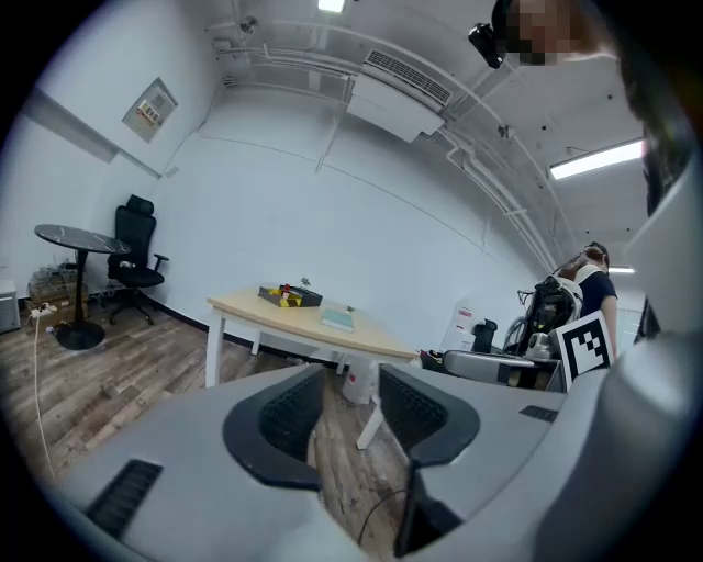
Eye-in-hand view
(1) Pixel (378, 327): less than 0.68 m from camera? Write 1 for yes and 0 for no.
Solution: 0
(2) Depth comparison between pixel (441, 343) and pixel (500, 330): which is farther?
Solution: pixel (500, 330)
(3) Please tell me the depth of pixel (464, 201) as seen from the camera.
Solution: 2.12 m
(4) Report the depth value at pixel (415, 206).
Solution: 1.91 m
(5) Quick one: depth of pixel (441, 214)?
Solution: 2.02 m
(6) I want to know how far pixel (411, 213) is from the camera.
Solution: 1.90 m
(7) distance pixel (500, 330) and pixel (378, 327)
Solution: 3.12 m
